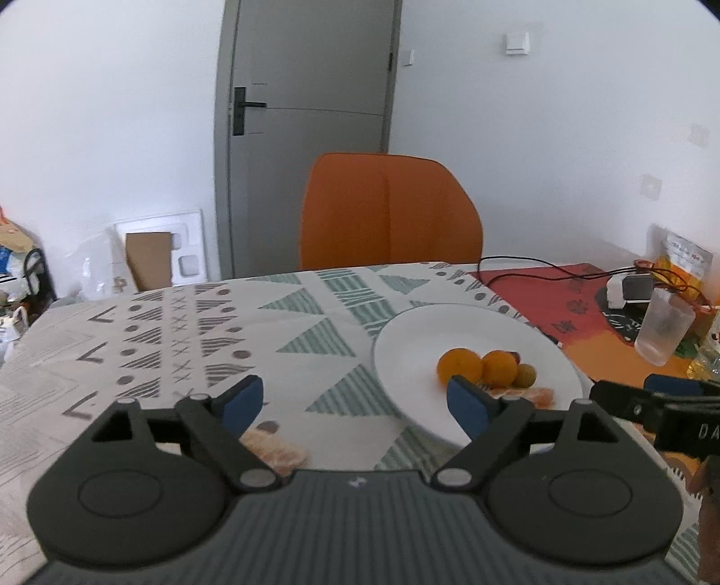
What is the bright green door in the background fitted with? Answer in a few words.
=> The door is grey, with a dark handle.
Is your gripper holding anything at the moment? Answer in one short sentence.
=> No, there is nothing held between my gripper's fingers.
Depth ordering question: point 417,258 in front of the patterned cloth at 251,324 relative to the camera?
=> No.
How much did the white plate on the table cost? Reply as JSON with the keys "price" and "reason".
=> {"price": null, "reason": "The photo doesn't show what the plate cost, so I can't tell."}
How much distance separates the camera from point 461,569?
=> 3.6 cm.
